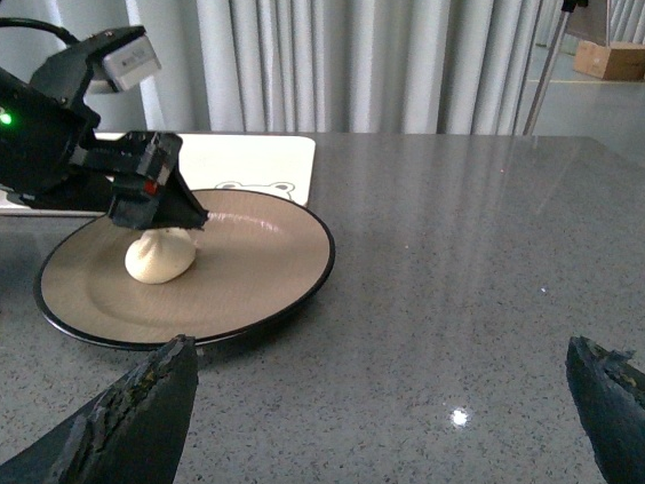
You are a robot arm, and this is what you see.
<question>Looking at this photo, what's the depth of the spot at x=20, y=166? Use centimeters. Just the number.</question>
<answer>26.8</answer>
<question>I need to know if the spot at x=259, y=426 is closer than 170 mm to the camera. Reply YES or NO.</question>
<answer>NO</answer>
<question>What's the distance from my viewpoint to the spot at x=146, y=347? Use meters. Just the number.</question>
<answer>0.280</answer>
